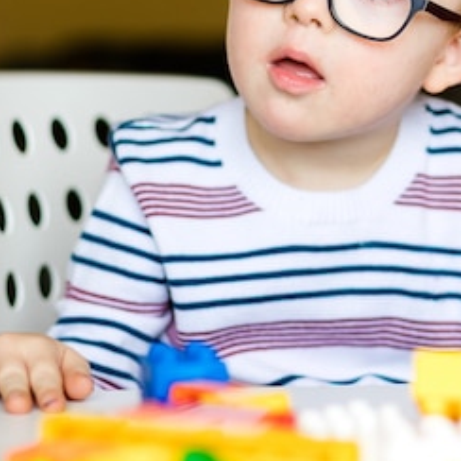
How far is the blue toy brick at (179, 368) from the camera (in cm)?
143.2
